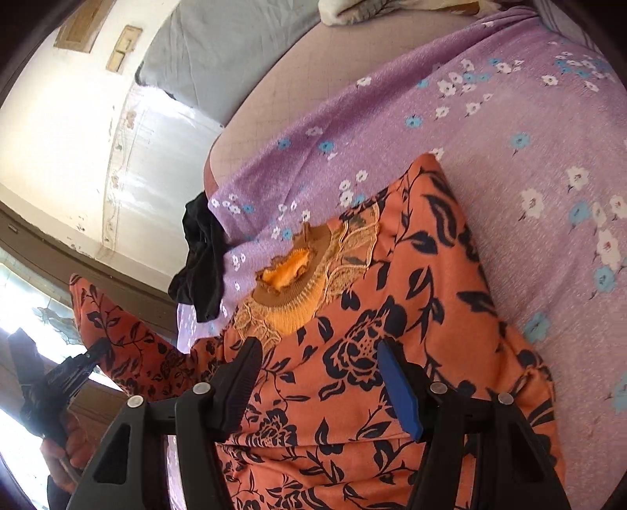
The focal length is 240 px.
Depth to the point at column 287, row 473, please. Give it in m. Reply in plain English.

The distance between the lens and the point at column 287, row 473 is 0.171 meters.

Depth to the point at column 318, row 463, please. Give it in m. Reply in plain English.

The distance between the lens and the point at column 318, row 463 is 0.162 meters.

Depth to the point at column 225, row 387, please. Give it in m. Reply in plain English.

The distance between the lens and the point at column 225, row 387 is 0.076 meters.

